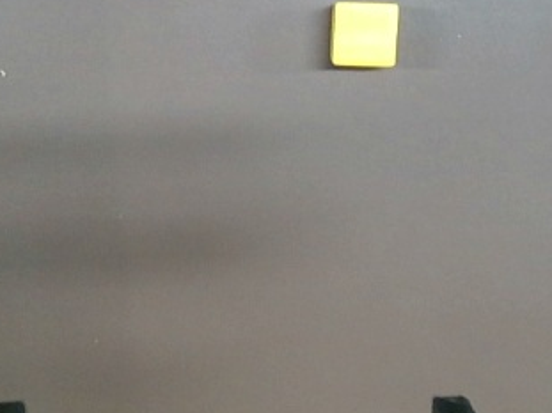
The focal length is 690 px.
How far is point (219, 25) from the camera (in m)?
0.592
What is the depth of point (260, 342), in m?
0.645
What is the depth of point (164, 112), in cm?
60.8
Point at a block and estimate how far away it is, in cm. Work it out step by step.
Position in the image: (364, 25)
Edge pixels: (333, 33), (397, 36)
Span in the image = sqrt((397 - 333)**2 + (36 - 33)**2) = 64 px
Physical span ~ 5.0 cm
Distance from the camera = focal length * physical span / span in the image = 690 * 5.0 / 64 = 53.9 cm
